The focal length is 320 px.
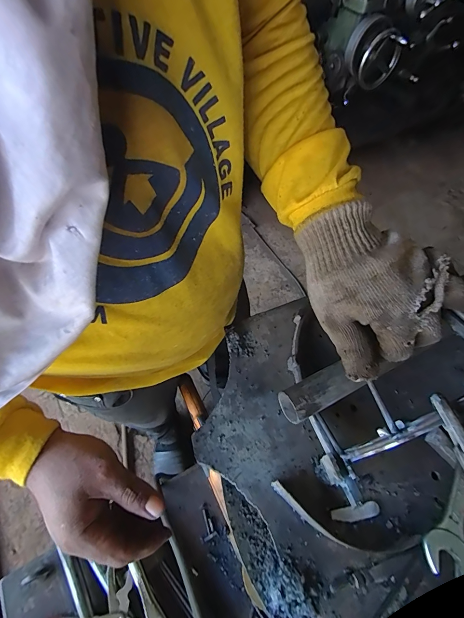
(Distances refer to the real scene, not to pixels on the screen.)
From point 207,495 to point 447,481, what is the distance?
15.53 inches

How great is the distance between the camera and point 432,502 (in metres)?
0.305

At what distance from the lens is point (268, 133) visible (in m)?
0.271

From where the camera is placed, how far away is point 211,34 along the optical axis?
0.551 feet

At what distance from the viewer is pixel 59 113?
0.365ft

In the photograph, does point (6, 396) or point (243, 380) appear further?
point (243, 380)

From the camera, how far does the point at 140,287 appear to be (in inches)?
9.26

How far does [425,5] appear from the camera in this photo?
1.158 m

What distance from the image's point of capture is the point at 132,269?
227 millimetres

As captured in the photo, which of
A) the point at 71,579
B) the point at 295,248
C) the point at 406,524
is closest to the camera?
the point at 406,524

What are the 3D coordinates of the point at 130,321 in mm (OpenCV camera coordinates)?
(-78, 9, 247)

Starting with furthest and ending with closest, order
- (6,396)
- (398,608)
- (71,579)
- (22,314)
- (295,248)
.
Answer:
(295,248) → (71,579) → (398,608) → (6,396) → (22,314)

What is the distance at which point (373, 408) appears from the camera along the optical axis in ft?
1.137

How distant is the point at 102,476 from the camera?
25.8 cm

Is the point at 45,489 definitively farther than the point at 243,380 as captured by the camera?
No

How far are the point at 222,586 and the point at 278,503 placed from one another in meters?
0.332

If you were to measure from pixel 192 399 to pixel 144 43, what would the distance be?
558 millimetres

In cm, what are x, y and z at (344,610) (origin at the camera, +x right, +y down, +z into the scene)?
(9.0, 24.3, 25.8)

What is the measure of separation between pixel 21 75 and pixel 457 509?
15.77 inches

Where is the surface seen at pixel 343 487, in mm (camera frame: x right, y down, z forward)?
(96, 154, 277)

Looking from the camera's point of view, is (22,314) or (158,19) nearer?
(158,19)

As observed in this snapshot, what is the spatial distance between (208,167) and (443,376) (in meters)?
0.354
